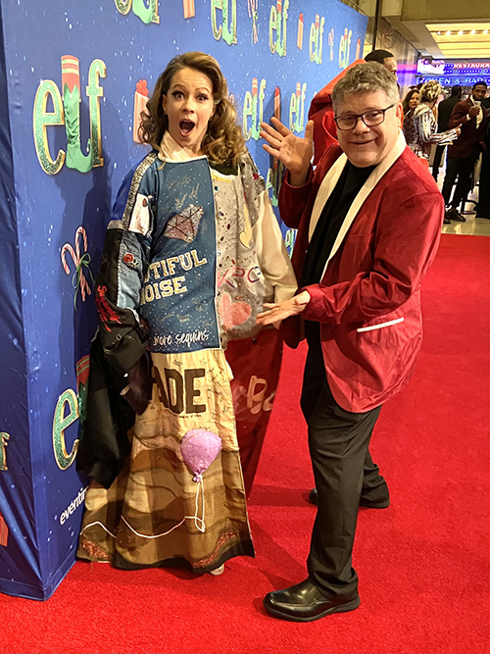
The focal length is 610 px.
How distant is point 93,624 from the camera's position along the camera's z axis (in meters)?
1.87

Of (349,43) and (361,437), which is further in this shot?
(349,43)

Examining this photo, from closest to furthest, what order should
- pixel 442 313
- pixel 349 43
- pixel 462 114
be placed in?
1. pixel 442 313
2. pixel 349 43
3. pixel 462 114

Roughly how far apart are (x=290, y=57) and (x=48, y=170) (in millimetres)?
3163

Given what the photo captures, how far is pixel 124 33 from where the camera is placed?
1955 mm

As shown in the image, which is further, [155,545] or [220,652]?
[155,545]

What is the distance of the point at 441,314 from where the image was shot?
4867 mm

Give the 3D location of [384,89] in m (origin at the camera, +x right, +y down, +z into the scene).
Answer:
(0.37, -0.63, 1.61)

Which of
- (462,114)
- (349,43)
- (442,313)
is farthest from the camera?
(462,114)

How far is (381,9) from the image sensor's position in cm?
913

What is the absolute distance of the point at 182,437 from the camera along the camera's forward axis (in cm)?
197

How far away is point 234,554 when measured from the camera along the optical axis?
2.16 m

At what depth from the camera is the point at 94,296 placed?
197cm

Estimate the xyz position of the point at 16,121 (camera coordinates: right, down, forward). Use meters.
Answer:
(-0.56, -0.50, 1.48)

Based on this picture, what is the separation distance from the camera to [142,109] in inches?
85.6

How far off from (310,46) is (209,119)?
330 cm

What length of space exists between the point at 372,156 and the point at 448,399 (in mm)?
2127

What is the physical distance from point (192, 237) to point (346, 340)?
555 mm

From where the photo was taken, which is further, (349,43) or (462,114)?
(462,114)

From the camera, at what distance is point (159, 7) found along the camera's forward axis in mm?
2174

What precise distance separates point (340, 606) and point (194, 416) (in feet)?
2.52

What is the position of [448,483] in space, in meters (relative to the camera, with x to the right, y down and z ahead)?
(0.89, 0.69, 2.66)

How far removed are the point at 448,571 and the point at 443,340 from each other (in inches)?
93.5
